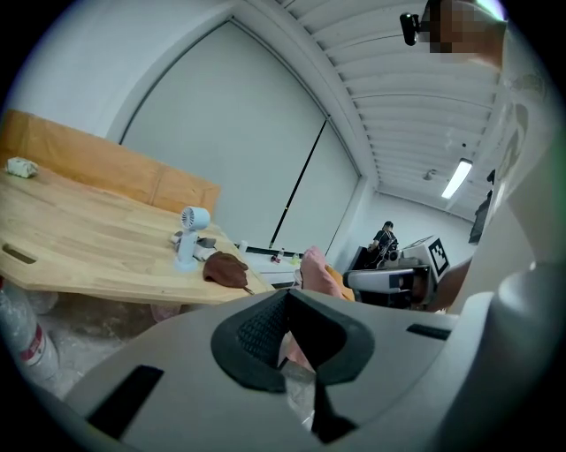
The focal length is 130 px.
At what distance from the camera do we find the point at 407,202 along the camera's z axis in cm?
286.8

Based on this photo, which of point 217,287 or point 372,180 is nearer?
point 217,287

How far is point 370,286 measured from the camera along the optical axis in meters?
0.15

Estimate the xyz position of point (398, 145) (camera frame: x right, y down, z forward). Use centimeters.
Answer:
(200.9, -140.5, 172.6)

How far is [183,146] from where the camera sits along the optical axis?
2.629ft

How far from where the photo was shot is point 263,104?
3.444 feet

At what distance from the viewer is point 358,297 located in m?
0.19

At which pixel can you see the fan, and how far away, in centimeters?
[190, 232], 30.8 centimeters

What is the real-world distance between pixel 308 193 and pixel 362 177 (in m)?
1.91

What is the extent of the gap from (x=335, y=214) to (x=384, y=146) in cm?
163.7

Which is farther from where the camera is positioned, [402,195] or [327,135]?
[402,195]

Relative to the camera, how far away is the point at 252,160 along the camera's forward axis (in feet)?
3.95

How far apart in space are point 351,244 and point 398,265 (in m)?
3.47

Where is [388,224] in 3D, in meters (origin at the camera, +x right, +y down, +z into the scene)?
(1.886, 0.006, 2.070)

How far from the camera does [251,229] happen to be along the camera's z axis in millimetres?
1444

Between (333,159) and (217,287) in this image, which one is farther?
(333,159)

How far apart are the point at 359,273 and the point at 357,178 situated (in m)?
3.30

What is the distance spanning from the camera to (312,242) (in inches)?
91.08
